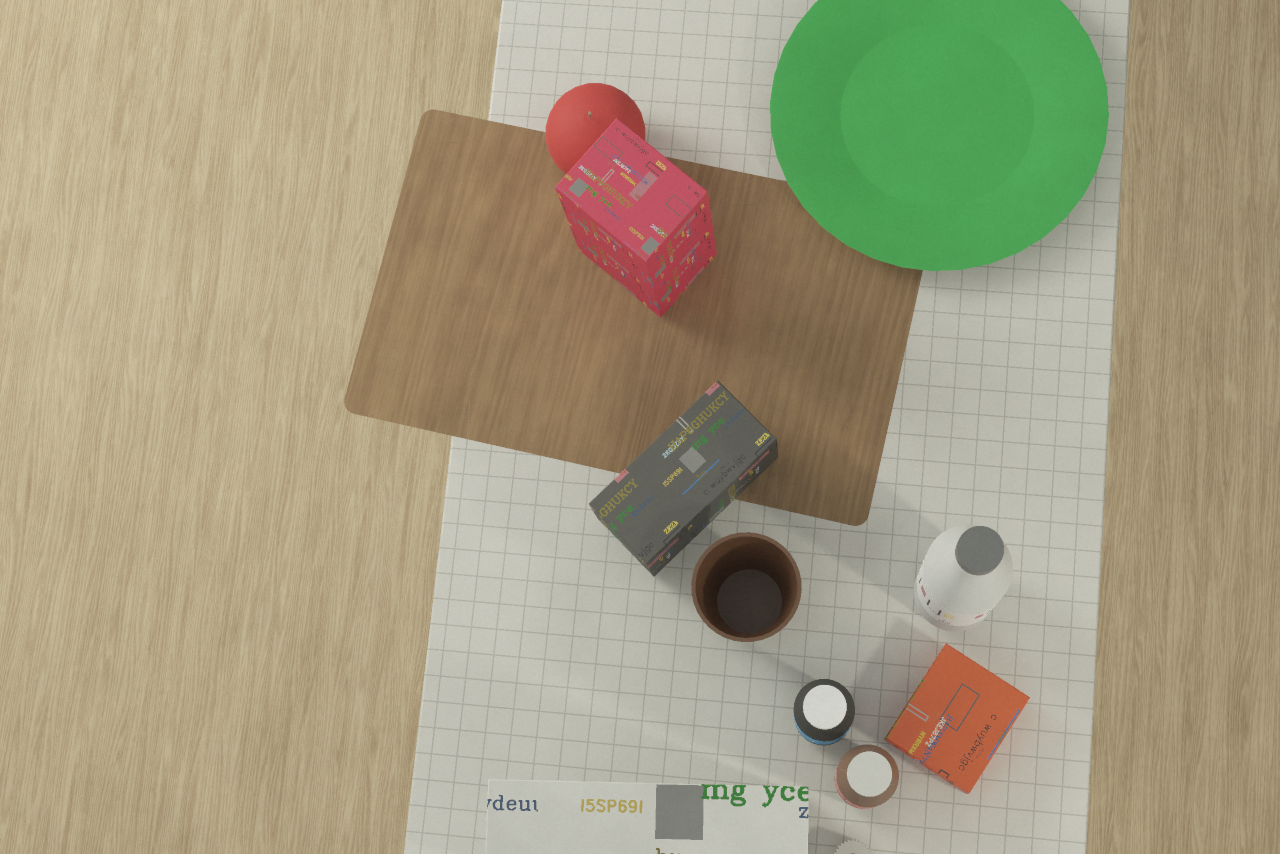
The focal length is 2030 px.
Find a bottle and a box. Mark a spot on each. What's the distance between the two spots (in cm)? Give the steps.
Bottle: pixel (823, 711), depth ≈ 140.5 cm
Box: pixel (956, 718), depth ≈ 147.8 cm
Gap across the image ≈ 10.5 cm
Depth gap = 147.8 − 140.5 = 7.3 cm
Total distance = √(gap across the image² + depth gap²) = √(10.5² + 7.3²) = 12.8 cm
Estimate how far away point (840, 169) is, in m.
1.588
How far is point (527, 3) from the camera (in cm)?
164.5
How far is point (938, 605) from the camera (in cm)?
141.2
